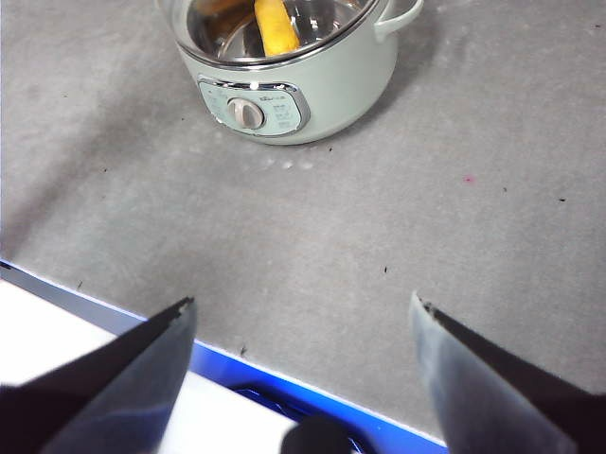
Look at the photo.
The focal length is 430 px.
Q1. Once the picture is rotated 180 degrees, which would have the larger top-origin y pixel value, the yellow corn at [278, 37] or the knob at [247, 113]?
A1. The yellow corn

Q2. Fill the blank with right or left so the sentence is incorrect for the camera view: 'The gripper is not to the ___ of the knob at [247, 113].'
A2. Right

